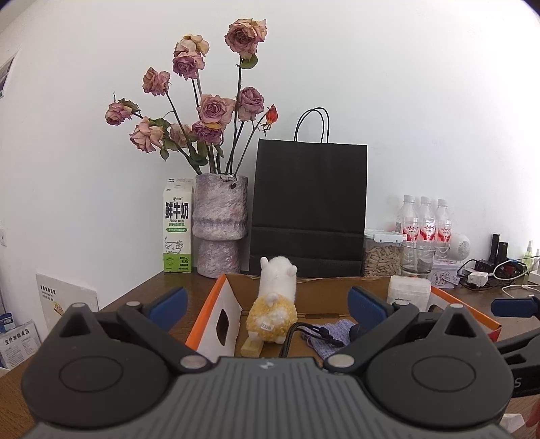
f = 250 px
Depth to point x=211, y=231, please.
546 millimeters

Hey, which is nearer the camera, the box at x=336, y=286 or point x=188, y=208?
The box at x=336, y=286

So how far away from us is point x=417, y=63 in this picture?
580 millimeters

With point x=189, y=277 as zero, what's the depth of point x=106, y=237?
129 millimeters

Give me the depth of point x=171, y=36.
618 millimeters

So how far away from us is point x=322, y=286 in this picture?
385 millimeters

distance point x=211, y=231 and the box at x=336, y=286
297 millimeters

